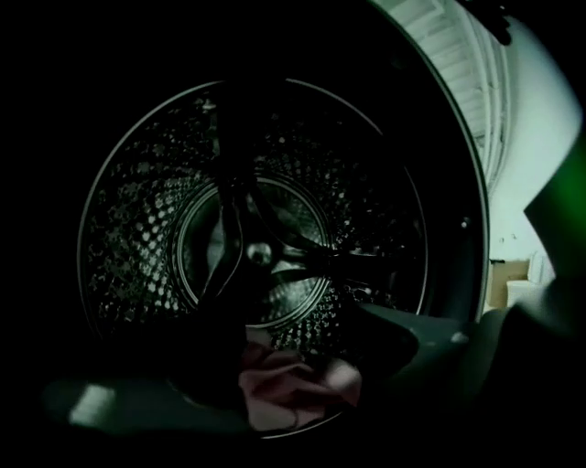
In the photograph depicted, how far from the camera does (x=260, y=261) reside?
44.0 cm

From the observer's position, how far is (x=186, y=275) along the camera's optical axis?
0.33 meters

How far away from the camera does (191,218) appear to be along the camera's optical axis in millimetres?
348

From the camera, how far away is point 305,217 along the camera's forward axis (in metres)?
0.48

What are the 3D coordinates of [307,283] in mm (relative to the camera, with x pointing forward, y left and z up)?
(470, -47, -171)

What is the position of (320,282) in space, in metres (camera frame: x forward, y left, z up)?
(0.476, -0.094, -0.171)

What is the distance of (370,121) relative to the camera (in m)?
0.12

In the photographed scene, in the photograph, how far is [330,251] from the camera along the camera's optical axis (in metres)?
0.48

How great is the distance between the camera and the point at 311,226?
484mm

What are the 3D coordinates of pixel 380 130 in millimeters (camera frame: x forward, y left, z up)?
(121, -101, 123)

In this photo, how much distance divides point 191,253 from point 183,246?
0.03m

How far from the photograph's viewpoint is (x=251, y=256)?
0.43 m

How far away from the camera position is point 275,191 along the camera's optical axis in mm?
445
